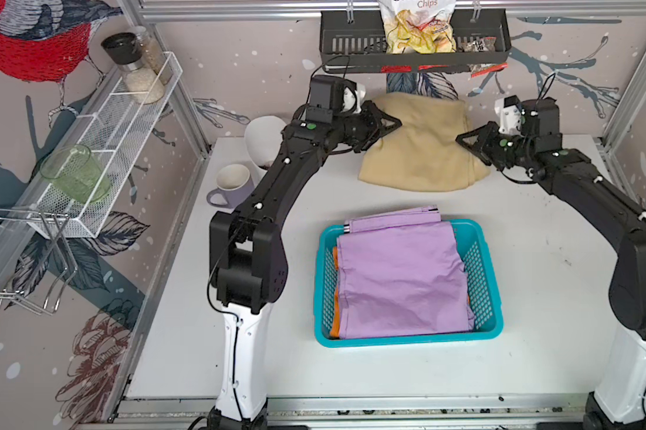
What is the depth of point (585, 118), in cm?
123.5
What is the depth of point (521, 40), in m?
1.06
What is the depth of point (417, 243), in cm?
89.1
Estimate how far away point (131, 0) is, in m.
0.91
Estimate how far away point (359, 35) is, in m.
0.96
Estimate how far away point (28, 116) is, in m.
0.70
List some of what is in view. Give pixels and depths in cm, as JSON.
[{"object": "green glass cup", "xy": [75, 167], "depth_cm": 70.0}, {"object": "white wire shelf", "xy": [77, 194], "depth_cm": 68.3}, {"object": "black lid spice jar", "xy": [126, 50], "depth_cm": 79.8}, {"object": "glass jar on shelf", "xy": [146, 84], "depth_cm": 84.2}]
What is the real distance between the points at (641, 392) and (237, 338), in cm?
57.8
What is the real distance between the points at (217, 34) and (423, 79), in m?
0.53
